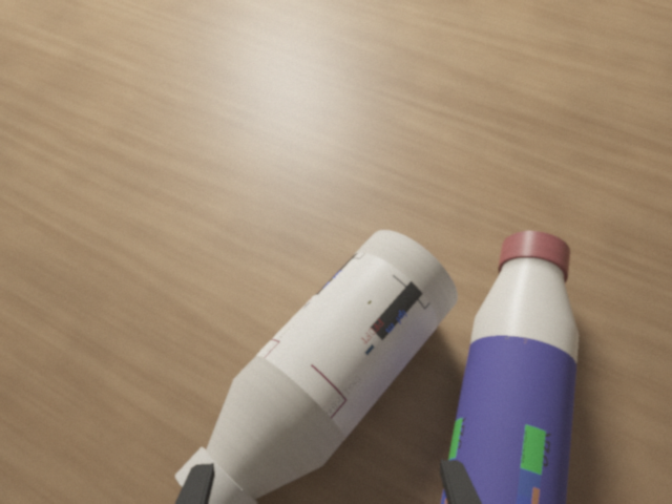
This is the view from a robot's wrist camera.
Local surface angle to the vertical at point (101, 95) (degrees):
90
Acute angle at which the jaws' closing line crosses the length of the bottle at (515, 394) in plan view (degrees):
72
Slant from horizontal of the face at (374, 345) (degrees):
35
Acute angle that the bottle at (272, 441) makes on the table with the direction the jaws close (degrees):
48
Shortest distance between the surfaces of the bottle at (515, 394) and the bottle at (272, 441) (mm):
10
